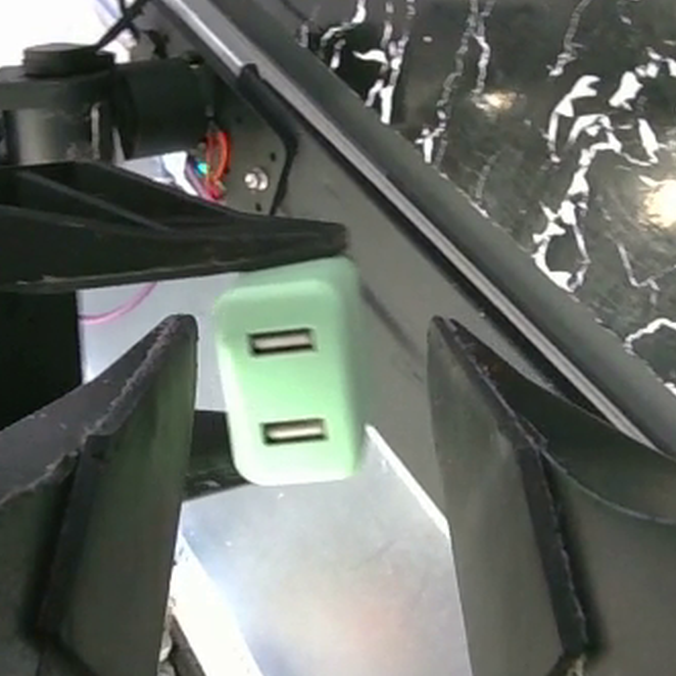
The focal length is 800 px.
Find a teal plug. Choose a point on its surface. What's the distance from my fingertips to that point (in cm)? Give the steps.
Where the fingertips would meet: pixel (311, 327), depth ≈ 14.9 cm
Teal plug: pixel (293, 362), depth ≈ 15.6 cm
Forward = object depth − fingertip depth = 15.6 − 14.9 = 0.7 cm
Right of the fingertips ≈ -0.4 cm
Down from the fingertips ≈ 0.8 cm
Distance = √(forward² + right² + down²) = √(0.7² + (-0.4)² + 0.8²) = 1.1 cm
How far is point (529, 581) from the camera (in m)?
0.075
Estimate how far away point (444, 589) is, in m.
0.450
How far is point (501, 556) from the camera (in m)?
0.086
